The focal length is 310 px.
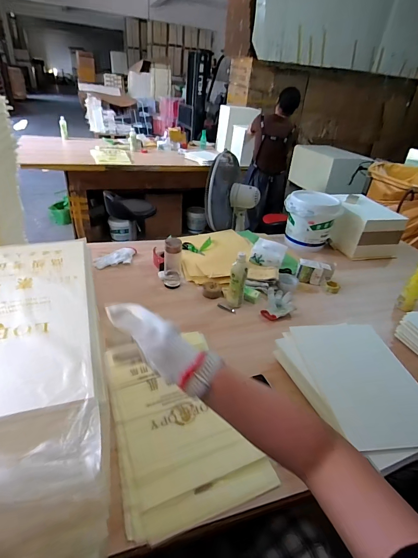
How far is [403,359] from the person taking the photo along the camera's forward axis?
1107 mm

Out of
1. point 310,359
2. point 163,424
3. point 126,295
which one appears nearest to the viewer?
point 163,424

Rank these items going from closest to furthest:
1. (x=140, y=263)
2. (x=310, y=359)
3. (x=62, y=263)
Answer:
(x=62, y=263) < (x=310, y=359) < (x=140, y=263)

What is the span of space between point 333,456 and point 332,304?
1.03 meters

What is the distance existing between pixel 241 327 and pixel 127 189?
1969 mm

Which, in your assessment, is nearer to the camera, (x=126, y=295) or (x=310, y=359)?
(x=310, y=359)

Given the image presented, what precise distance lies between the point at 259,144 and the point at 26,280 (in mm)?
2309

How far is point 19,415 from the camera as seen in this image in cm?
31.1

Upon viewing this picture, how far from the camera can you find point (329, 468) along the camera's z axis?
357 millimetres

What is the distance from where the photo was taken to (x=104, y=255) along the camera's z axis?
1.33 metres

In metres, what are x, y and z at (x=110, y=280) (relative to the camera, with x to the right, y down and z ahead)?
(-0.391, 0.007, 1.241)

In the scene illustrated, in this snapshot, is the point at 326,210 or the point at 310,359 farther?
the point at 326,210

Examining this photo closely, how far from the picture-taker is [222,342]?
1.15 m

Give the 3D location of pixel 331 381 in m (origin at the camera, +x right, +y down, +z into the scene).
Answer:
(0.377, 0.314, 0.957)

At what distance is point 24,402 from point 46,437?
47 millimetres

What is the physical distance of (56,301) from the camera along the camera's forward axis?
45.8cm

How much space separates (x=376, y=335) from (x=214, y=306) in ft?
1.75

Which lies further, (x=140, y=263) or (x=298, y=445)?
(x=140, y=263)

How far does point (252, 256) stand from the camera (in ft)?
4.48

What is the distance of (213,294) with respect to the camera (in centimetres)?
117.6

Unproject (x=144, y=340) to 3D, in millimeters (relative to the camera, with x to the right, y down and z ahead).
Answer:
(-79, 75, 383)

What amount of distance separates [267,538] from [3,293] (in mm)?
730

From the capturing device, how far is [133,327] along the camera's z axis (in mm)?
389
